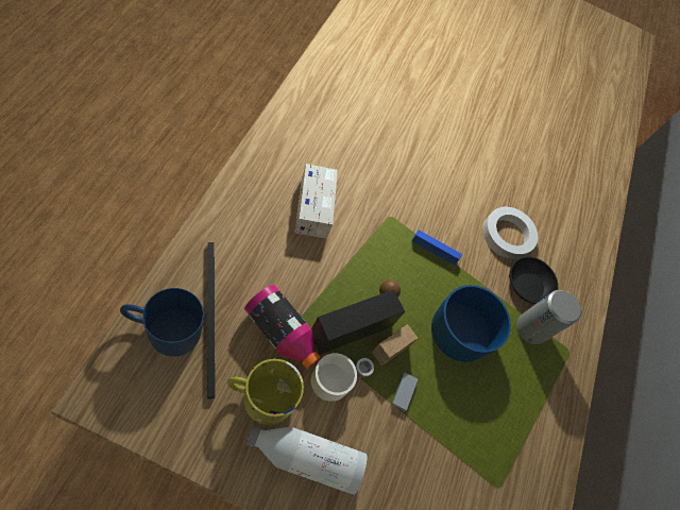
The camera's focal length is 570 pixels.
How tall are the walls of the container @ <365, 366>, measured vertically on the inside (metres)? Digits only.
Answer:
0.019
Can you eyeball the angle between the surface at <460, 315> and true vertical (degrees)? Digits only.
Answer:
90
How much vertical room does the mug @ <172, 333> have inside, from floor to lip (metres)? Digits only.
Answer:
0.081
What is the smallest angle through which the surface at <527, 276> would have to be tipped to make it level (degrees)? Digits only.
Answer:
0
